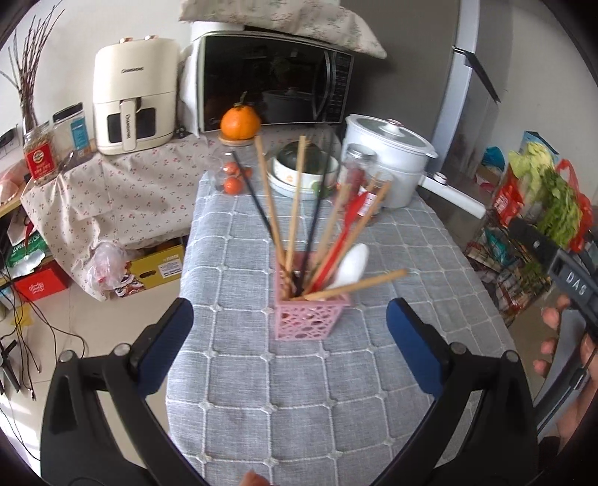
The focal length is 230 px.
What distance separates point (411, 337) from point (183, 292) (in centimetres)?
33.4

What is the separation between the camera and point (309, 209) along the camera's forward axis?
0.495 metres

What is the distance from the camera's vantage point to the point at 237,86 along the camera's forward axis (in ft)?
1.464

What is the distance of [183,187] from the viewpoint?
57.2 cm

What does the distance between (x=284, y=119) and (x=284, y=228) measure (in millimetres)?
343

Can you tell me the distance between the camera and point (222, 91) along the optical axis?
0.434 metres

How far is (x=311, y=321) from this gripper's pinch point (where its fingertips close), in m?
0.135

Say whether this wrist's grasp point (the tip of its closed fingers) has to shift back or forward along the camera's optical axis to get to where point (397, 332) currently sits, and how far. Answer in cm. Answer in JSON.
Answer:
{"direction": "back", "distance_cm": 3.8}

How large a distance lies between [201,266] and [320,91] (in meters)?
0.564

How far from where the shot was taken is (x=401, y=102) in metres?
0.623

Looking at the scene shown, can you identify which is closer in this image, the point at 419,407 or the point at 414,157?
the point at 419,407

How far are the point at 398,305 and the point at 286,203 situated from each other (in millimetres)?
420

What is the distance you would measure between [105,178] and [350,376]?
0.645 m

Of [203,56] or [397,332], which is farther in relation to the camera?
[203,56]

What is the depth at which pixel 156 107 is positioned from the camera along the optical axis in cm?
41.8

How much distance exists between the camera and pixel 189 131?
53.2cm

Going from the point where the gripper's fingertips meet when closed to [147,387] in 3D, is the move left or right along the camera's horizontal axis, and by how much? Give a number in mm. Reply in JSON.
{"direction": "left", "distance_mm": 50}

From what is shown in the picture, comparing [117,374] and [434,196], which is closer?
[117,374]

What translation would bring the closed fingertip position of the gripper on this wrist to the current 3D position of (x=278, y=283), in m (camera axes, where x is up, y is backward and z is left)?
(-0.014, -0.102, 0.011)

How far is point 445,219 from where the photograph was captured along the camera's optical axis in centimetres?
112.7

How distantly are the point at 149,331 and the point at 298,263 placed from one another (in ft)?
0.695

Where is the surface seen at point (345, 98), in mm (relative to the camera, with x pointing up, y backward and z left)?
(440, -627, -179)

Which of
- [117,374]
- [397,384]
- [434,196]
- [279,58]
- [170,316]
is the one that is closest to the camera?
[117,374]

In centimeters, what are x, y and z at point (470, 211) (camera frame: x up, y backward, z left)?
(6.1, -45.4, -46.7)

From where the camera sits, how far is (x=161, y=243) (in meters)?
0.605

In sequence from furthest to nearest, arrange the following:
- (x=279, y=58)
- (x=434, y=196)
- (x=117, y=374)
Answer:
1. (x=434, y=196)
2. (x=279, y=58)
3. (x=117, y=374)

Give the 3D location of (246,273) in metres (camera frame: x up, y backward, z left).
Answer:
(-0.059, -0.350, 0.066)
